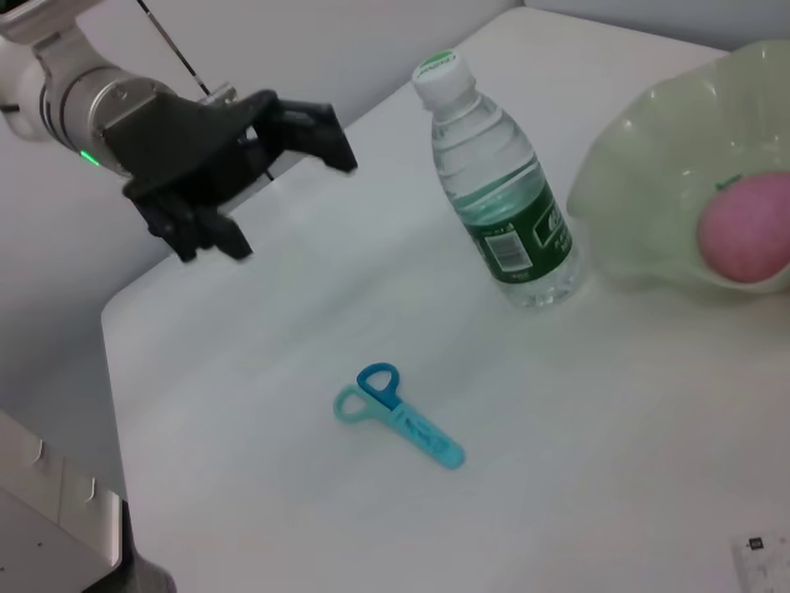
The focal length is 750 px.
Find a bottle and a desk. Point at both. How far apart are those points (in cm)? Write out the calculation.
Bottle: at (501, 210), depth ≈ 45.1 cm
Desk: at (617, 470), depth ≈ 39.3 cm
Gap across the image ≈ 15.2 cm
Depth gap = 45.1 − 39.3 = 5.8 cm
Straight-line distance = √(gap across the image² + depth gap²) = √(15.2² + 5.8²) = 16.3 cm
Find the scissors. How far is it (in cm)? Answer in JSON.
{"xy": [398, 413], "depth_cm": 48.7}
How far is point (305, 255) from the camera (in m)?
0.70
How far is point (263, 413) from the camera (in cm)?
56.7
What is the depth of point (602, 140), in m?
0.51
